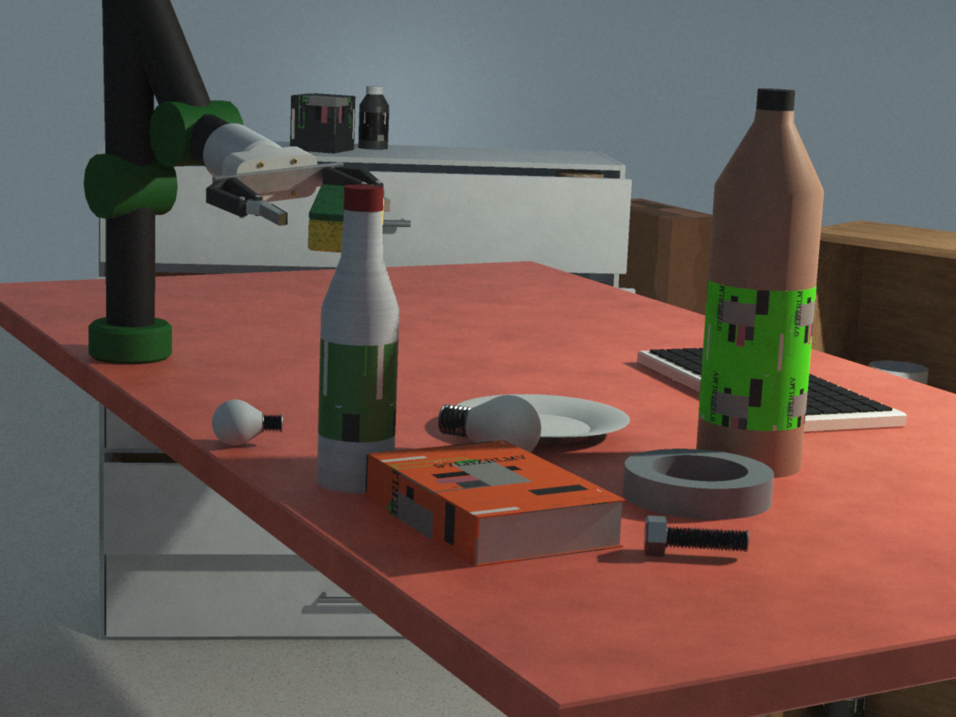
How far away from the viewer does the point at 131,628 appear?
10.072 feet

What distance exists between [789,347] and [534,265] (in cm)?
107.8

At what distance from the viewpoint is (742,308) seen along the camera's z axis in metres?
1.44

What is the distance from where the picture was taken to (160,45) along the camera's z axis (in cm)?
172.2

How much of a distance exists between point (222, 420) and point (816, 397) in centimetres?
56.9

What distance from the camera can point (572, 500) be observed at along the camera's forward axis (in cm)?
125.1

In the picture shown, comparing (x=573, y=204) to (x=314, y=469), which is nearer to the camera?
(x=314, y=469)

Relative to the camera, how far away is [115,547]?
2.98 m

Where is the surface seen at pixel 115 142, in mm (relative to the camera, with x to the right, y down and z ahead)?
(-352, -211, 1746)

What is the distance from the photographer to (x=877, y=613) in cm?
115.3

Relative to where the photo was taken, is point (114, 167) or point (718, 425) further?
point (114, 167)

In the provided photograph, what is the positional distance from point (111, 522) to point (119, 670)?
243 millimetres

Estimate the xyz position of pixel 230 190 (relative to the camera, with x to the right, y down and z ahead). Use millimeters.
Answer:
(-220, -149, 1592)

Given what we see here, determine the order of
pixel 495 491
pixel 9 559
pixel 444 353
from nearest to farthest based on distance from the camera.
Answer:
pixel 495 491 < pixel 444 353 < pixel 9 559

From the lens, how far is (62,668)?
2947mm

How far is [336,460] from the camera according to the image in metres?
1.37

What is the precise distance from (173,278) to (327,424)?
3.141 feet
